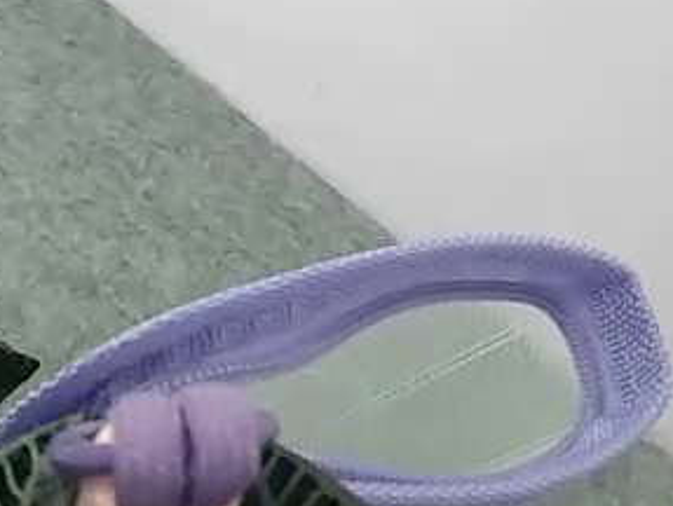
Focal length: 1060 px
The camera is separated from the spot at pixel (364, 188) by 554 mm.
The picture puts the spot at pixel (249, 83) at a depth of 556 mm.
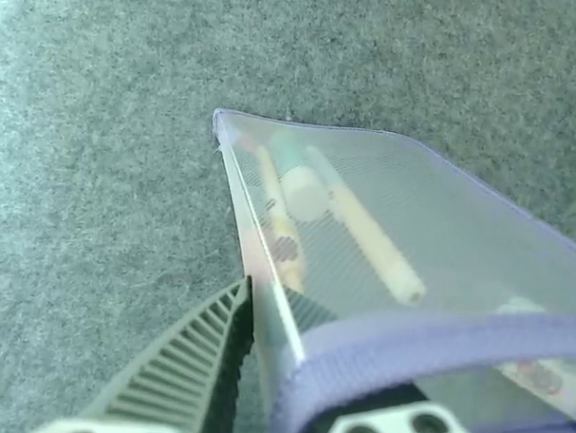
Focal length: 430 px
The camera is separated from the spot at pixel (474, 160) by 272 mm.
The picture puts the spot at pixel (235, 23) at a depth of 236 mm.
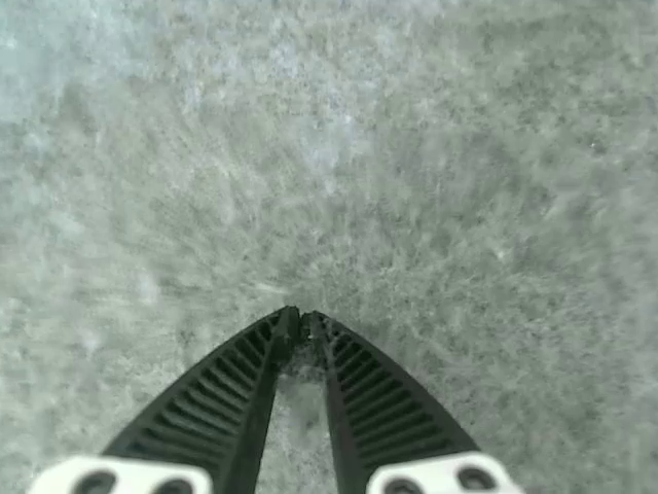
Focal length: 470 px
The camera is separated from the spot at pixel (583, 36) by 135 mm.
The picture puts the spot at pixel (96, 399) at a depth of 150 mm.
